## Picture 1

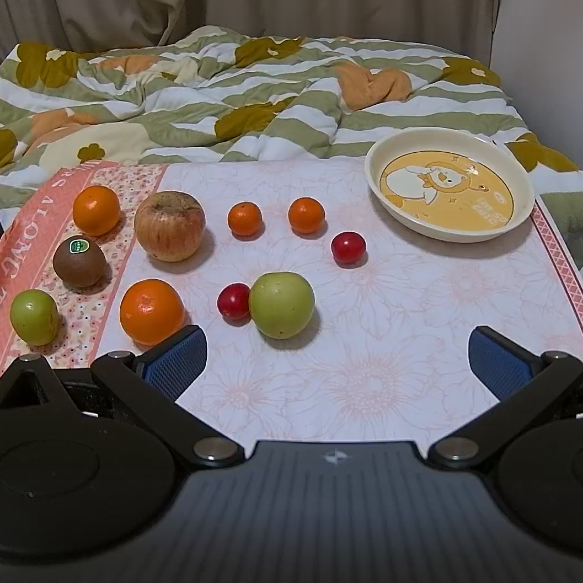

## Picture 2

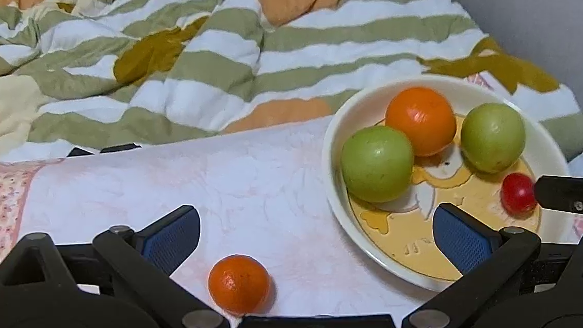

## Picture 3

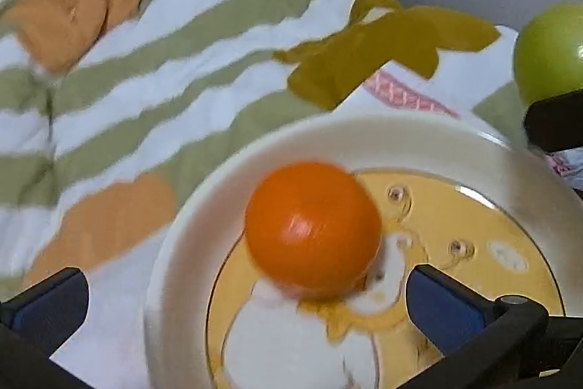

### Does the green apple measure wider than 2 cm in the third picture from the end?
yes

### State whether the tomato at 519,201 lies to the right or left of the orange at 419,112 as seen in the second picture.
right

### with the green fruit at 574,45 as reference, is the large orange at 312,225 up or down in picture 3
down

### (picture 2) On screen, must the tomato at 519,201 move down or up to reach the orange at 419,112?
up

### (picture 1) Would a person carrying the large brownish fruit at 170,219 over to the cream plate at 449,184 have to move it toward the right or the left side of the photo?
right

